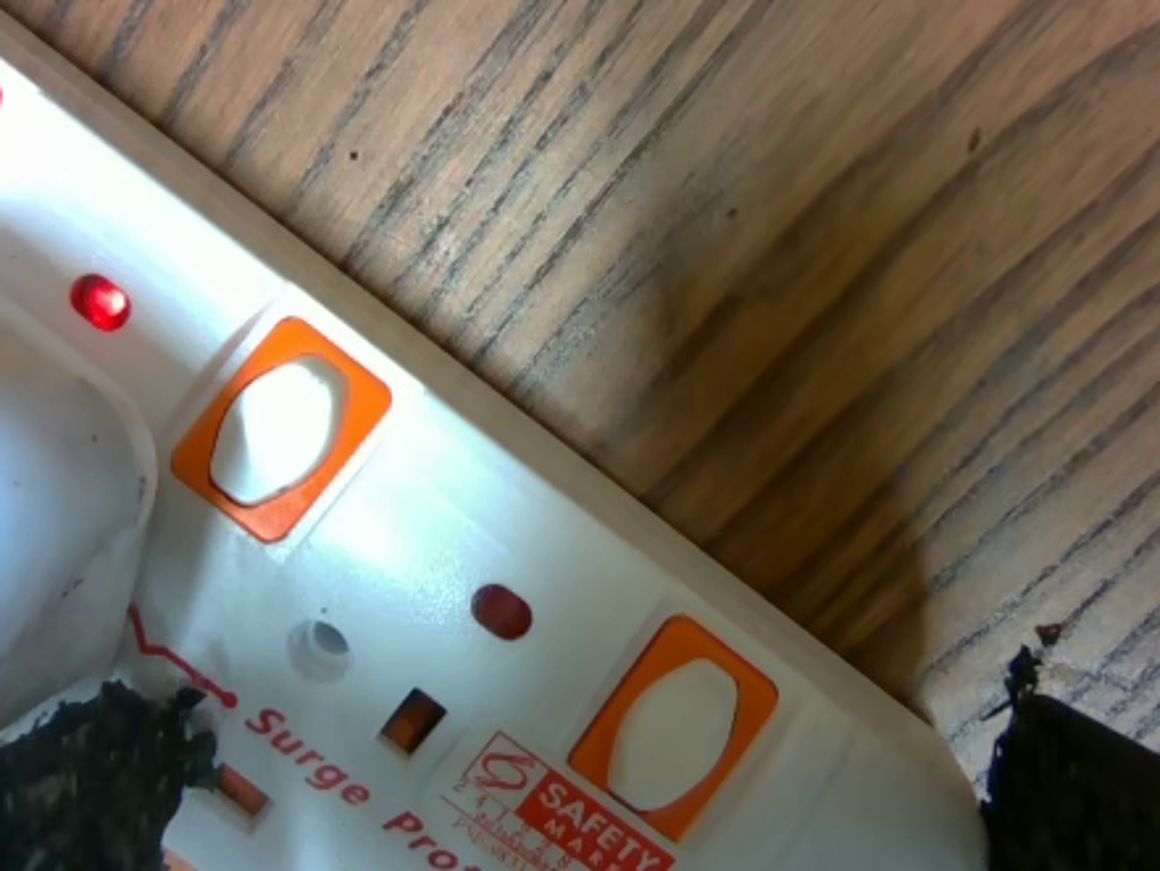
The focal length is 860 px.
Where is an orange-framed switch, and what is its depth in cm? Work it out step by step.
Position in the image: (682, 653)
Opposite edges: (622, 798), (732, 651)
Span in pixels = √((732 - 622)² + (798 - 651)²) = 184 px
True span ≈ 2.0 cm
Distance from the camera = focal length × true span / span in pixels = 860 × 2.0 / 184 = 9.3 cm
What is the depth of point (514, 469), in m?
0.10
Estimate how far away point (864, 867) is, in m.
0.10
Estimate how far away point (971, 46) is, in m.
0.10
